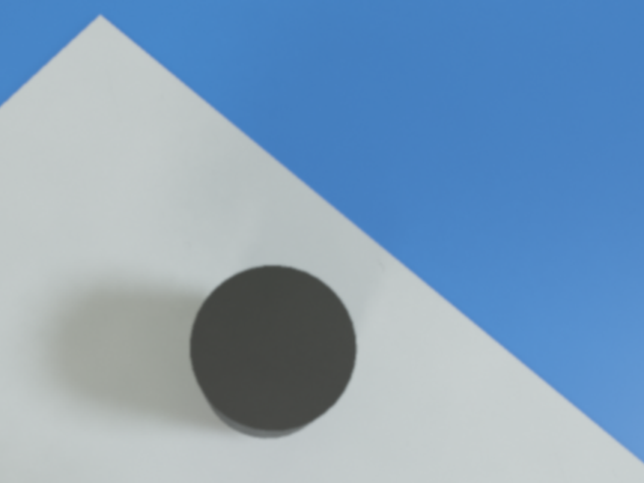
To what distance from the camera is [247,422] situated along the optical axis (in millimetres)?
167

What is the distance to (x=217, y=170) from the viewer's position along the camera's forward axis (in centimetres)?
22.8

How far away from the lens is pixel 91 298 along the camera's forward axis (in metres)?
0.21

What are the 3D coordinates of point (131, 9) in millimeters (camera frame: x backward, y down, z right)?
(-242, -72, -60)

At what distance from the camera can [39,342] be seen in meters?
0.21

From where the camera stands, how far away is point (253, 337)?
6.79 inches

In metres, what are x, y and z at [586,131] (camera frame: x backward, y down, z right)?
(-0.245, -0.034, 0.082)

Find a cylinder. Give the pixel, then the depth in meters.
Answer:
(273, 349), 0.172 meters

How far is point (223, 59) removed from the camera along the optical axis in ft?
0.79

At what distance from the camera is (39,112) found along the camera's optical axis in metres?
0.23

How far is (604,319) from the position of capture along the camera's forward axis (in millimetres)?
228
